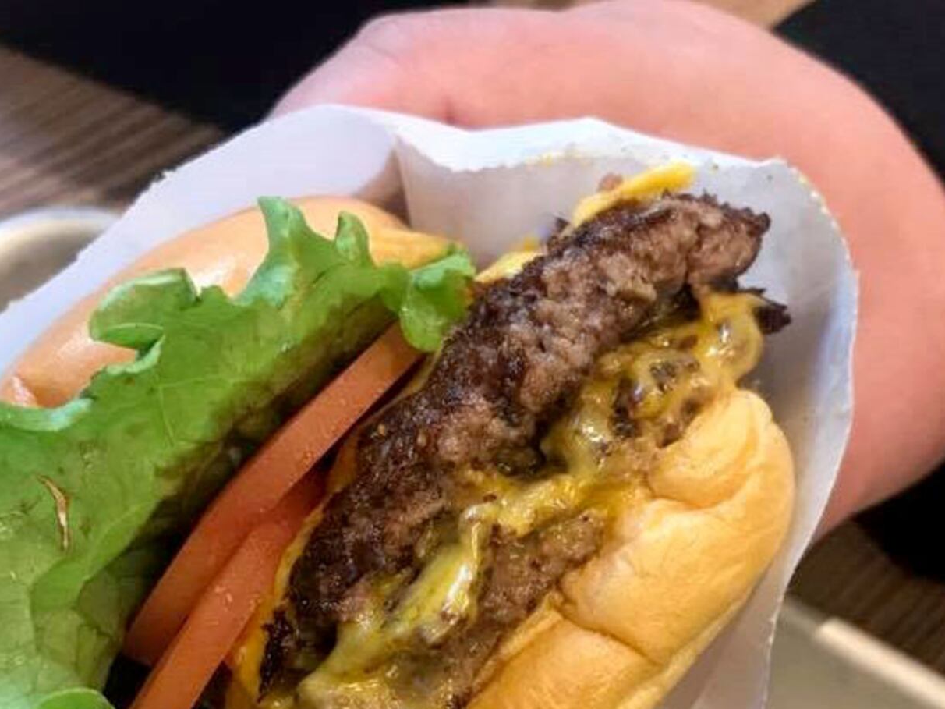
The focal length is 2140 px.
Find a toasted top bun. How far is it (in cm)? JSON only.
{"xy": [579, 674], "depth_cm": 30.0}
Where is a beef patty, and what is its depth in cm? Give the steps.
Location: (511, 378)
Endpoints: (290, 588), (713, 199)
Span in pixels = √((713 − 290)² + (588 − 199)²) = 575 px
Real span ≈ 8.0 cm
Depth = focal length × real span ÷ span in pixels = 2140 × 8.0 ÷ 575 = 29.8 cm
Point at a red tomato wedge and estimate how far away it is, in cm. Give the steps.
Location: (263, 489)
Endpoints: (124, 651), (401, 335)
Span in pixels = √((401 − 124)² + (651 − 335)²) = 420 px
Real span ≈ 5.9 cm
Depth = focal length × real span ÷ span in pixels = 2140 × 5.9 ÷ 420 = 30.1 cm
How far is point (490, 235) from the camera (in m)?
0.346
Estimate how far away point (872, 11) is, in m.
0.406
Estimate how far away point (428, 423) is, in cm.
29.7
